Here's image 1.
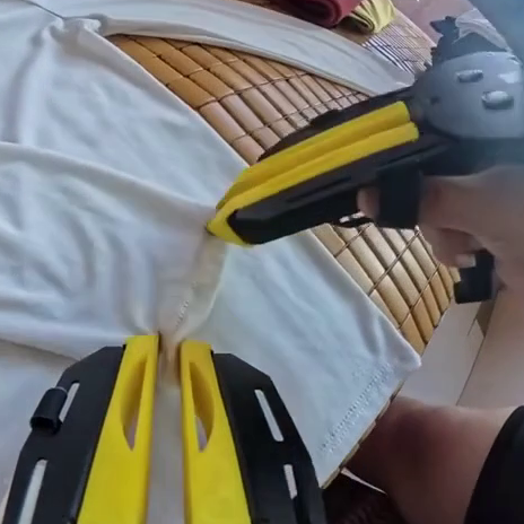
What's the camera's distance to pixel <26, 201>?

175 mm from the camera.

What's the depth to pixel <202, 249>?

Around 212 mm.

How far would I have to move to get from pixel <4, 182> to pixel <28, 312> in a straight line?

About 103 mm.

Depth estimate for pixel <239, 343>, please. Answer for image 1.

It's about 205 mm away.

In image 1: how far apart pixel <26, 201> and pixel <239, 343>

Around 176 mm, point to point.

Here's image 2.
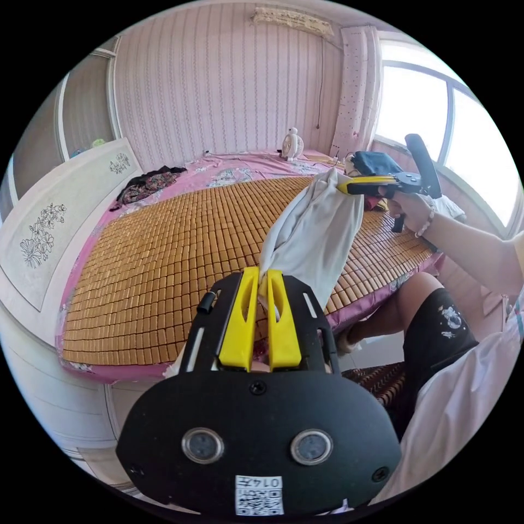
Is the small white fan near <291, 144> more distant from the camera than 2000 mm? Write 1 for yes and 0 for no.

0

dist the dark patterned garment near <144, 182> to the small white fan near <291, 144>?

Just about 1365 mm.

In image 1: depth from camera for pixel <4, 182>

I'd estimate 174 mm.

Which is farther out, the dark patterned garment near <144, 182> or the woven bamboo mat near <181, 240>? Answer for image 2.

The dark patterned garment is farther.

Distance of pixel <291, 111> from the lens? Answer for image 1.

The depth is 329 mm.

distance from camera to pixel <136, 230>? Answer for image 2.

Pixel <136, 230> sits about 628 mm away.

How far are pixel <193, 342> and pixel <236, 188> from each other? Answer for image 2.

Estimated: 958 mm.

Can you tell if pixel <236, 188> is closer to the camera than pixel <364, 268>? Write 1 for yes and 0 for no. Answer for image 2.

0

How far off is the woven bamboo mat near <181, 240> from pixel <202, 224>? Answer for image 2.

Estimated: 117 mm.

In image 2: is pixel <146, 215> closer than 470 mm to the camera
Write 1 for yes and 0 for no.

0

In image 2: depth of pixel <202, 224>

618 mm, roughly.

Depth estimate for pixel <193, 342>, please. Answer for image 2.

It's about 65 mm away.

